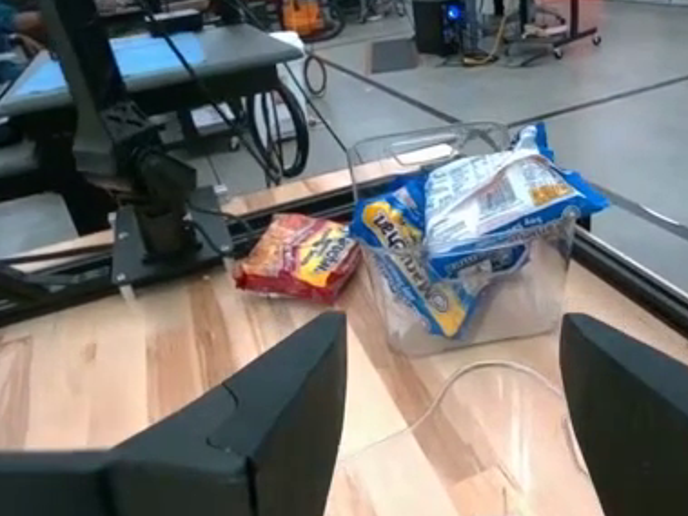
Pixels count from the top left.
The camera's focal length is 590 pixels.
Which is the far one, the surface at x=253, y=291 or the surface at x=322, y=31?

The surface at x=322, y=31.

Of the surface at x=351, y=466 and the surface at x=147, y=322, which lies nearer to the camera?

The surface at x=351, y=466.

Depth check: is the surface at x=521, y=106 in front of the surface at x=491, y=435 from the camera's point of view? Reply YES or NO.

NO.

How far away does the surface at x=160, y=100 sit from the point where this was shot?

~106.3 cm.

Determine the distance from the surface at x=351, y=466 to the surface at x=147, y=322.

~29.5 cm.

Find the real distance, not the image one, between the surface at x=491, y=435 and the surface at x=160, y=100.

~88.2 cm.

